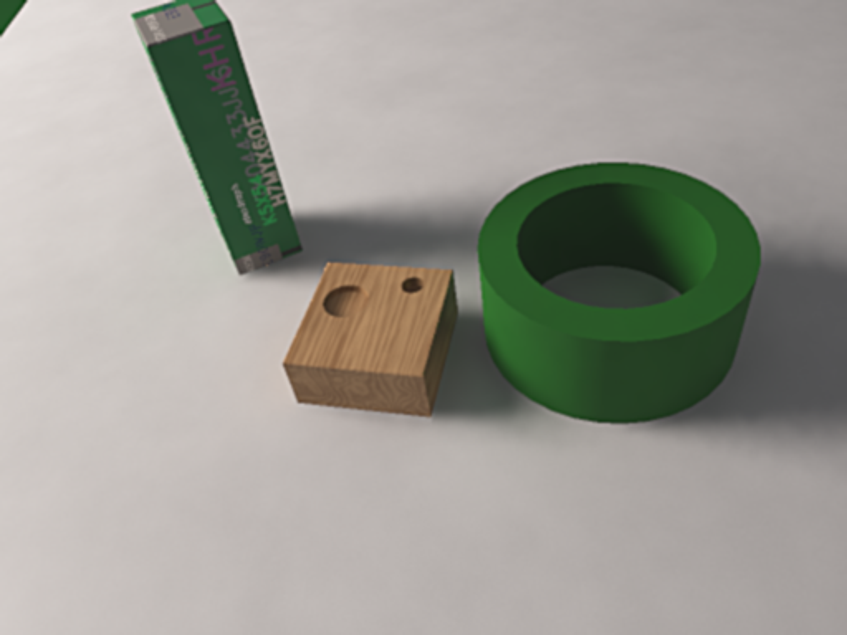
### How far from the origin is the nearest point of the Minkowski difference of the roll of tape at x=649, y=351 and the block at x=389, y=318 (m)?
~0.013 m

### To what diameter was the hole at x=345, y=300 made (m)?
~0.020 m

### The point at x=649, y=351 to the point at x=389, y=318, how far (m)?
~0.105 m

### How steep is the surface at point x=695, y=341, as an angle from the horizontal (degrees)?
~90°

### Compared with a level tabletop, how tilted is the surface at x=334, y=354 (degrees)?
~0°

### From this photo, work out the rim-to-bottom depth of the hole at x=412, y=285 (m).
~0.005 m

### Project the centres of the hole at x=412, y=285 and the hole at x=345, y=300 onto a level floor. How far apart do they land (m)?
~0.030 m

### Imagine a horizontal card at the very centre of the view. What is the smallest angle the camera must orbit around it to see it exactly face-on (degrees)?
~45°

